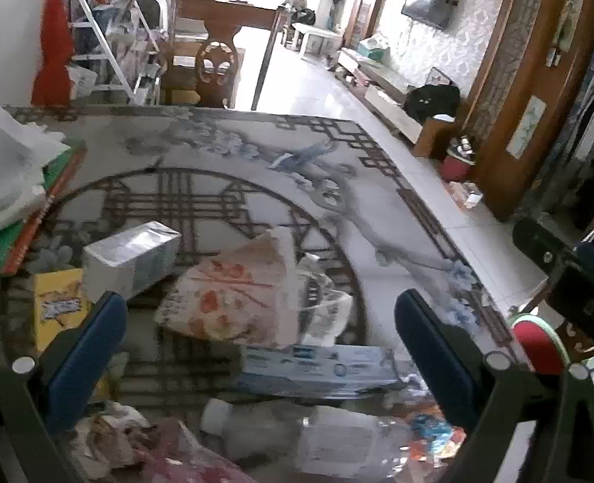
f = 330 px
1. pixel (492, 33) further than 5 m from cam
no
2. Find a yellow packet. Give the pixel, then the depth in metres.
(56, 306), 0.241 m
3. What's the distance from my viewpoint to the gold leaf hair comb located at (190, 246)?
I don't see a gold leaf hair comb.
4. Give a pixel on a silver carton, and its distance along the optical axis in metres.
(132, 257), 0.264 m
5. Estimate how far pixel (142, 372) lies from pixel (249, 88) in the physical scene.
Straight line: 2.923 m.
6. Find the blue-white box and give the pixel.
(317, 369)
